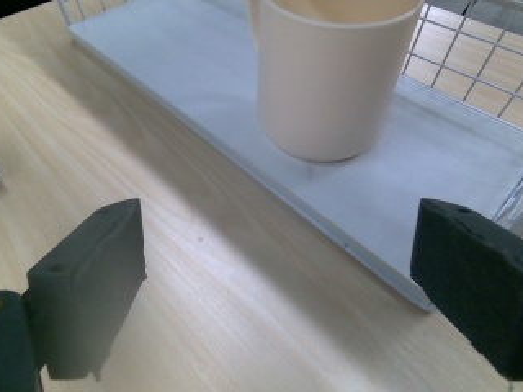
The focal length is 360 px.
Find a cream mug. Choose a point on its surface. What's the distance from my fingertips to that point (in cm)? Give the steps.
Where the fingertips would meet: at (274, 216), depth ≈ 11.2 cm
Cream mug: at (332, 43), depth ≈ 16.0 cm
Ahead = object depth − fingertip depth = 16.0 − 11.2 = 4.8 cm
Right of the fingertips ≈ 3.0 cm
Down from the fingertips ≈ -7.5 cm
Distance = √(ahead² + right² + down²) = √(4.8² + 3.0² + (-7.5)²) = 9.4 cm
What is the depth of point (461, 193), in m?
0.210
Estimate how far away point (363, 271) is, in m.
0.198
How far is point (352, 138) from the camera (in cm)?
20.9
